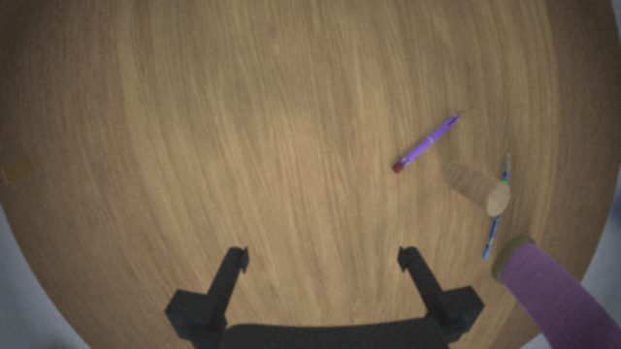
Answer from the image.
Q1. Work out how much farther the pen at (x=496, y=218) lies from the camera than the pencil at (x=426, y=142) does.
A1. About 3.2cm.

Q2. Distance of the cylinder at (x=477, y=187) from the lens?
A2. 16.3cm from the camera.

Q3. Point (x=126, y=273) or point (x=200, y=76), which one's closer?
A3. I'd say point (x=200, y=76).

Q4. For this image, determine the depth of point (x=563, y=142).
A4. Roughly 114.7cm from the viewpoint.

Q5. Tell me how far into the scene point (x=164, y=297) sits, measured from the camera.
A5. Point (x=164, y=297) sits about 142.3cm away.

